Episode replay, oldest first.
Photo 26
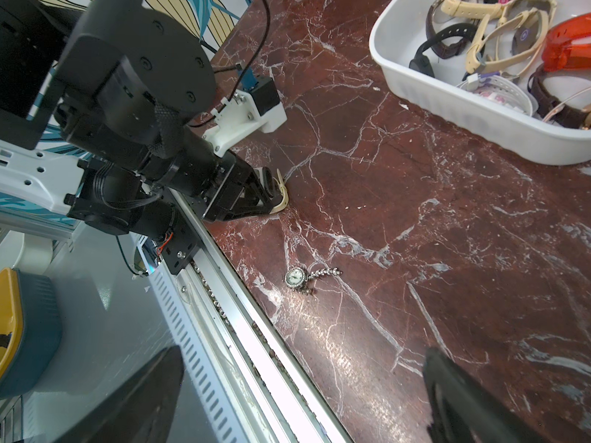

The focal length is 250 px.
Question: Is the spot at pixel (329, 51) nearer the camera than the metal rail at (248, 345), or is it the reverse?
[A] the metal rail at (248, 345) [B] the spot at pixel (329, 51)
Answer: [A] the metal rail at (248, 345)

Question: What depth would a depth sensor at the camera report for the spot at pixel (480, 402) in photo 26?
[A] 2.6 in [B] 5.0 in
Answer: [A] 2.6 in

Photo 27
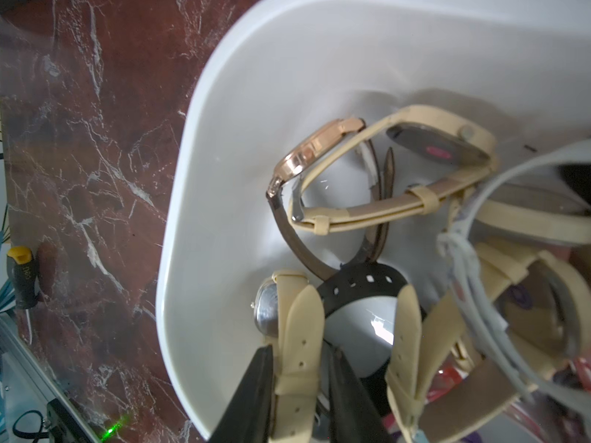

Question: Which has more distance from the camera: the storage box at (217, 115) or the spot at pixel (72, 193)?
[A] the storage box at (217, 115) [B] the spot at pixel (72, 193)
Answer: [B] the spot at pixel (72, 193)

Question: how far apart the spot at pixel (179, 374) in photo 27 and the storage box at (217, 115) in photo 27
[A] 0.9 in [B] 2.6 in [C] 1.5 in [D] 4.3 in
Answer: [D] 4.3 in

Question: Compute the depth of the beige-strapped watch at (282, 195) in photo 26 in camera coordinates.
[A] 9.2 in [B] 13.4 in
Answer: [B] 13.4 in

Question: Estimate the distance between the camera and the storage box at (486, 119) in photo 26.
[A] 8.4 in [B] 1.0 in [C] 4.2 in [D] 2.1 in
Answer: [A] 8.4 in

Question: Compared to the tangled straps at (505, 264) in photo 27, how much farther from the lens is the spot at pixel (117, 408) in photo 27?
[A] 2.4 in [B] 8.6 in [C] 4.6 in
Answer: [B] 8.6 in

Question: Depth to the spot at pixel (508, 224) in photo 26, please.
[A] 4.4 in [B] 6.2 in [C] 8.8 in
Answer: [C] 8.8 in

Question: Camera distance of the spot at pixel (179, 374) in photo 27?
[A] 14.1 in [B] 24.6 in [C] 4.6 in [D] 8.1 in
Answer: [C] 4.6 in

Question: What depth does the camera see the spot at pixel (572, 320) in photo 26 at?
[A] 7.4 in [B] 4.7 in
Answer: [A] 7.4 in

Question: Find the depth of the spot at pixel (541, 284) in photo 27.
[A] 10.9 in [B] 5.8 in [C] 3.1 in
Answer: [C] 3.1 in

